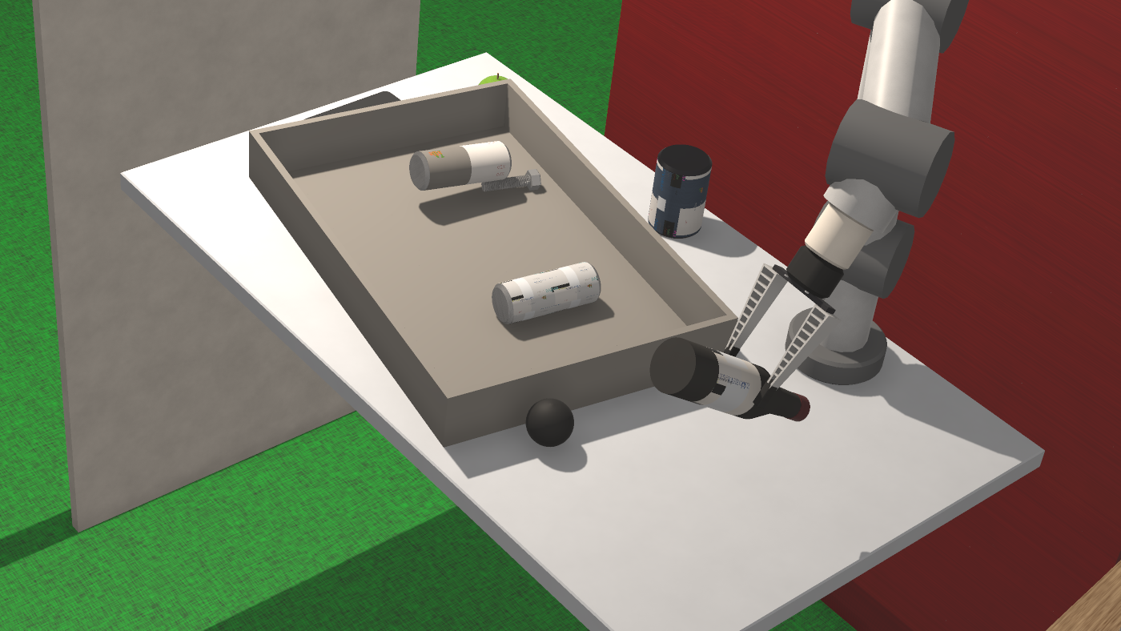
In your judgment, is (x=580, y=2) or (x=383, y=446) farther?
(x=580, y=2)

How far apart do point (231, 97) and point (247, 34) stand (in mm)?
105

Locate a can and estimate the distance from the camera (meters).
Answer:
[680,190], 2.574 meters

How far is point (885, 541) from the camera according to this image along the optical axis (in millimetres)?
2192

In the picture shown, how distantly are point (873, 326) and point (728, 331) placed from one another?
207 millimetres

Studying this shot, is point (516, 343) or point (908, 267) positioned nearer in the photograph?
point (516, 343)

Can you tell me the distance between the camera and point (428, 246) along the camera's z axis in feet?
8.367

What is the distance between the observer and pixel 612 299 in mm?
2498

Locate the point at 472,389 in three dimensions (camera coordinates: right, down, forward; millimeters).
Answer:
(-102, 85, 2215)

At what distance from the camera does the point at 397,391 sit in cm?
231.4

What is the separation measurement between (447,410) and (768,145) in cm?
97.0

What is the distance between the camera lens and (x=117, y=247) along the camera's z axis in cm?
294.1

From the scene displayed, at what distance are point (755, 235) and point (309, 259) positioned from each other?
33.92 inches

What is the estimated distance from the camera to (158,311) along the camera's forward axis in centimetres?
307.0

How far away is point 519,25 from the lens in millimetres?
4725

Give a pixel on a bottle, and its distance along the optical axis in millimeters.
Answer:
(719, 381), 2000 millimeters

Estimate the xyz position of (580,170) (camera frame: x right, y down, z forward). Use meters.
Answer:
(0.027, -0.197, 2.627)

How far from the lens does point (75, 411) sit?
306.7 centimetres

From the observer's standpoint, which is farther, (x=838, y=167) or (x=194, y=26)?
(x=194, y=26)
